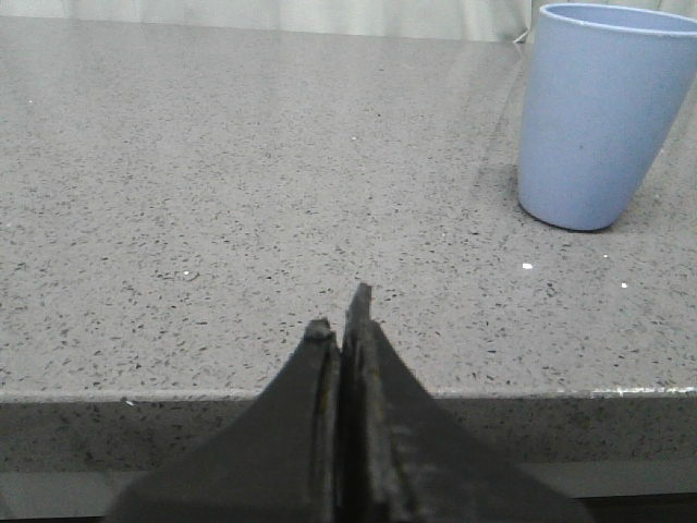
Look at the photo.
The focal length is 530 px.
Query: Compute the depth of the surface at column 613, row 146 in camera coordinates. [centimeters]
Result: 26.0 centimeters
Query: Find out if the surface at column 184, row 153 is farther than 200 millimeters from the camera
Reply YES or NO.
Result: YES
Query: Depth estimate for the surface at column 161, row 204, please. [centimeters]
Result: 29.2 centimeters
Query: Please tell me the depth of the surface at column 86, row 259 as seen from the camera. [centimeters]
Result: 24.3 centimeters
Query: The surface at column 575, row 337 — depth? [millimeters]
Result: 217 millimeters
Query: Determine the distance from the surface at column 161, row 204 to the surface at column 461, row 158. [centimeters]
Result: 20.2 centimeters
